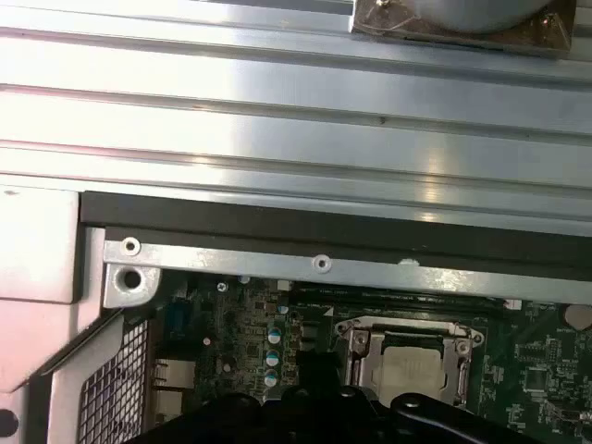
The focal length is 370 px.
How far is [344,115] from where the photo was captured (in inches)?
10.98

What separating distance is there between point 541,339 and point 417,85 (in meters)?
0.208

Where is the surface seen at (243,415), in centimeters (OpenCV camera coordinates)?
(-1.4, 5.1, 9.8)

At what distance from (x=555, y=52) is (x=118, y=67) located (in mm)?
322

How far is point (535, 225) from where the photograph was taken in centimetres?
26.4

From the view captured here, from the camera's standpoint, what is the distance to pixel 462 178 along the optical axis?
277 mm

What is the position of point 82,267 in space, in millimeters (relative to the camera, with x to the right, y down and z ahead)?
(-61, 12, 104)

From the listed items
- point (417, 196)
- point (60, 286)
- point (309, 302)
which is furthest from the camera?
point (417, 196)

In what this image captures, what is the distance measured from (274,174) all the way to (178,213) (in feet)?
0.574

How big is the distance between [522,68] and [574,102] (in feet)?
0.160

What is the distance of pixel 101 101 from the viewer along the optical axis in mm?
263

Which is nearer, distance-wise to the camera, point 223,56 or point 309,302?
point 309,302

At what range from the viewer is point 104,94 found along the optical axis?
0.263m

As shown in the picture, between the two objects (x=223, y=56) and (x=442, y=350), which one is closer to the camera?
(x=442, y=350)

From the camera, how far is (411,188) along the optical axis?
0.276m

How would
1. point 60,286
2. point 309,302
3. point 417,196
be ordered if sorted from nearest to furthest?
point 60,286 → point 309,302 → point 417,196

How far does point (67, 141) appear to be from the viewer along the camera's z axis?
0.853 ft

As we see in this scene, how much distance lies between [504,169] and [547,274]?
0.197 metres

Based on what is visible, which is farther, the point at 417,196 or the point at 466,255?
the point at 417,196

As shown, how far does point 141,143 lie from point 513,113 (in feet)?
0.922

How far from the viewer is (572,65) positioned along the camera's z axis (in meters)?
0.281

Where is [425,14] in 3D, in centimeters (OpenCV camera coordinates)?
(9.4, -15.4, 26.2)

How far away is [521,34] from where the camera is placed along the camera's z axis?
0.269 metres
